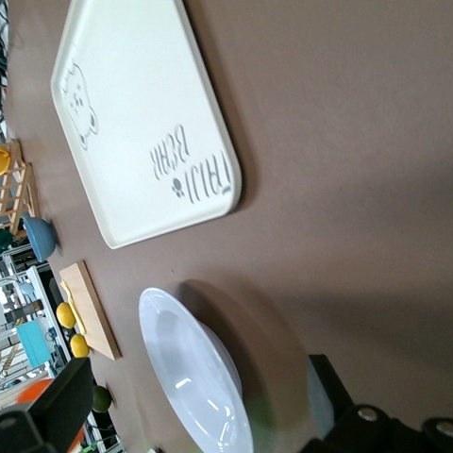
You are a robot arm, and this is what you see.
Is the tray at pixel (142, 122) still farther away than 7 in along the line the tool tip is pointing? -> Yes.
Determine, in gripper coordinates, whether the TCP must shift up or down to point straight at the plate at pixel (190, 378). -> In the gripper frame, pointing straight at the plate at pixel (190, 378) requires the gripper to move down.
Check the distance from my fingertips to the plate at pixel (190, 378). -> The fingertips are 33.2 cm from the plate at pixel (190, 378).
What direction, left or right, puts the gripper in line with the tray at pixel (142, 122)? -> I'd say left.
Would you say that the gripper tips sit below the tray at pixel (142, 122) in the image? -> Yes.
